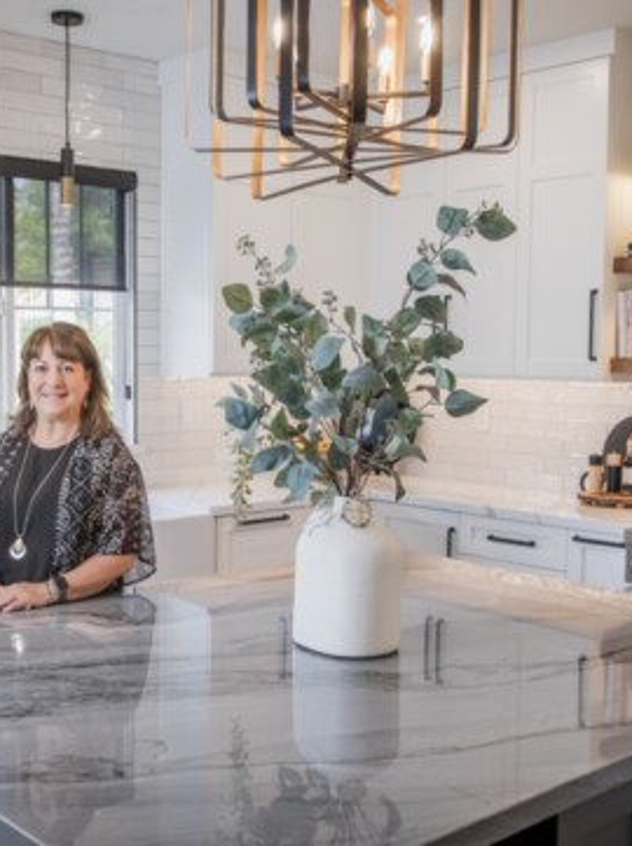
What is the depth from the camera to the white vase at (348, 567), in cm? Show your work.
Opposite edges: (347, 497), (347, 659)
Real size parallel to the image plane ≈ 29.4 cm
Apparent size = 659 - 497 = 162 px
Focal length ≈ 1120 px
Depth = focal length · real size / apparent size = 1120 · 29.4 / 162 = 203.3 cm
